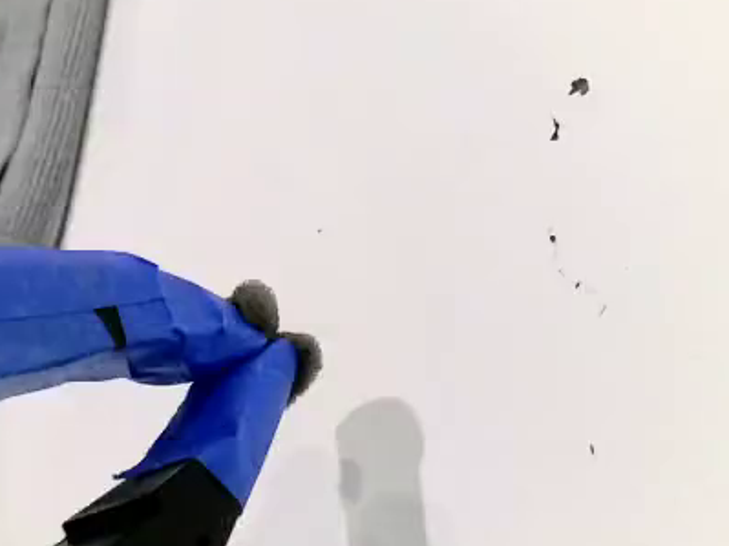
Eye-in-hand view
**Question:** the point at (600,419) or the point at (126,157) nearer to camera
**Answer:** The point at (600,419), it seems.

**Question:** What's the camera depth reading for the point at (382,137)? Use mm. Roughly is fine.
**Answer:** The point at (382,137) sits about 184 millimeters away.

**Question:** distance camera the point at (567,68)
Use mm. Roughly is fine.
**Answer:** About 156 millimeters.

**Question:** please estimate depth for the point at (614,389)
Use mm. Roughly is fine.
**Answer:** It's about 128 millimeters away.

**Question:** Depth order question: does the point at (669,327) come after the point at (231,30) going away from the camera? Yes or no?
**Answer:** no

